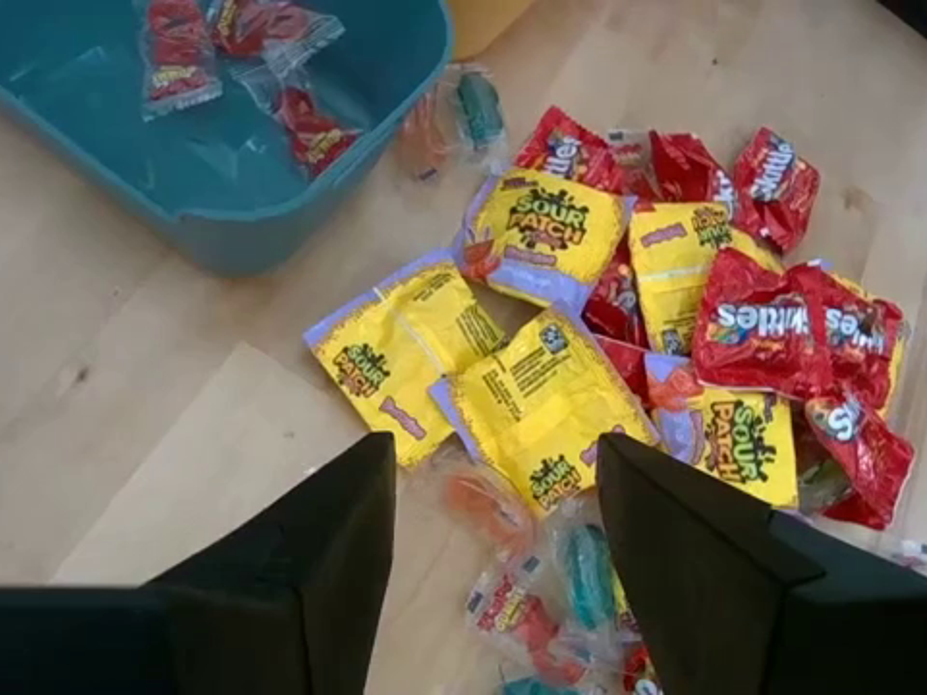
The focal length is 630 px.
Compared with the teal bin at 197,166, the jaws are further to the right in the image.
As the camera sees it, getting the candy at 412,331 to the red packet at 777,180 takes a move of 214 mm right, 94 mm up and 97 mm forward.
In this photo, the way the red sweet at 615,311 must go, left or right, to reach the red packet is right.
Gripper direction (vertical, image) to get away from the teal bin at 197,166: down.
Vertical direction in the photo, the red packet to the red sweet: down.
